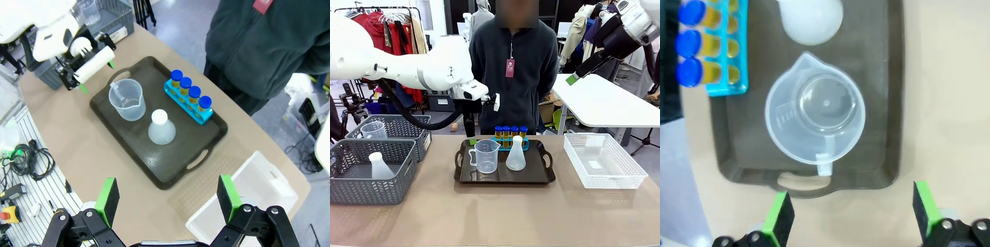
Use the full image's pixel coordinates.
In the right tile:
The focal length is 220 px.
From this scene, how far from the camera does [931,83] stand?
11.63 inches

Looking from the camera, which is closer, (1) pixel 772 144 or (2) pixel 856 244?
(1) pixel 772 144

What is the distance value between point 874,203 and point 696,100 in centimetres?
35.6

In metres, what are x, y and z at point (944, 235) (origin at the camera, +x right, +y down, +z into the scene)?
(0.052, 0.049, 0.078)

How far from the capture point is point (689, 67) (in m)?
0.213

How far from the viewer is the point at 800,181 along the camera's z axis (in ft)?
1.145

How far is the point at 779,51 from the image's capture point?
30.8 centimetres

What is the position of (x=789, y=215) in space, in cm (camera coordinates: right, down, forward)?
(-2.3, 5.8, 12.9)

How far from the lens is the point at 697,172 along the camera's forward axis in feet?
1.241

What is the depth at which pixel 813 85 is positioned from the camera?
12.31 inches

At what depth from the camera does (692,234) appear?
1.616 meters

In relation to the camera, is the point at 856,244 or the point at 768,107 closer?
the point at 768,107

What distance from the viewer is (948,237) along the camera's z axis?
0.076 m

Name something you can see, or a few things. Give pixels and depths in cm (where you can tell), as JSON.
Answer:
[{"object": "beaker", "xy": [816, 117]}, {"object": "flask", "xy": [806, 9], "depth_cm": 20.5}]

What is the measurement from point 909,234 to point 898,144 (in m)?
0.194

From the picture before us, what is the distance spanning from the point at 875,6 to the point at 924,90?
140mm

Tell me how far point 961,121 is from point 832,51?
225mm

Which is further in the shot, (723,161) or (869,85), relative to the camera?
(723,161)
